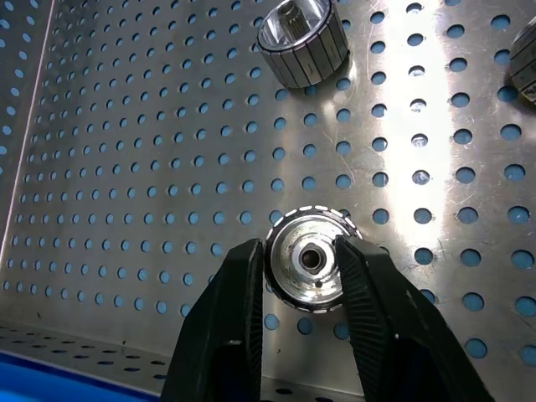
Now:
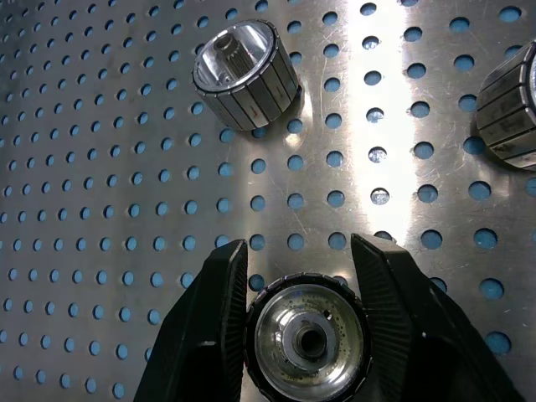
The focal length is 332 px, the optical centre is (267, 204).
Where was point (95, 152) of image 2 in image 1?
[163, 113]
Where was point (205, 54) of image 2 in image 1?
[270, 19]
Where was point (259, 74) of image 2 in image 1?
[317, 34]
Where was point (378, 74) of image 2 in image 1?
[421, 36]
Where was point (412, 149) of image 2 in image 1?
[449, 99]
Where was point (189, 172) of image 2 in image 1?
[247, 125]
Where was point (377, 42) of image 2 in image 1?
[420, 8]
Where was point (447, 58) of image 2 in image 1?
[485, 18]
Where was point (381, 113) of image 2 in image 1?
[422, 70]
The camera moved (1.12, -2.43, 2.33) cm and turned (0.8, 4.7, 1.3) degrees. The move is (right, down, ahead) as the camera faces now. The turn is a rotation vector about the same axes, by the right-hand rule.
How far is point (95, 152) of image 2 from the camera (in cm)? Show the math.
Match in image 1: (163, 113)
Lens distortion: small
With the camera's turn undone = (163, 113) rotated by (-0.8, -4.7, -1.3) degrees = (131, 118)
Parallax in x = 131 - 95 = 36 px
Pixels from centre = 131 - 267 = -136 px
Depth = (focal length · move right - pixels from centre · move ahead) / parallax = (332 · 1.12 - (-136) · 2.33) / 36 = (371.84 - (-316.88)) / 36 = 688.72 / 36 = 19.1 cm
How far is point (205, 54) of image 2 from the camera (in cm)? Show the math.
Match in image 1: (270, 19)
Lens distortion: small
With the camera's turn undone = (270, 19) rotated by (-0.8, -4.7, -1.3) degrees = (239, 25)
Parallax in x = 239 - 205 = 34 px
Pixels from centre = 239 - 267 = -28 px
Depth = (focal length · move right - pixels from centre · move ahead) / parallax = (332 · 1.12 - (-28) · 2.33) / 34 = (371.84 - (-65.24)) / 34 = 437.08 / 34 = 12.9 cm
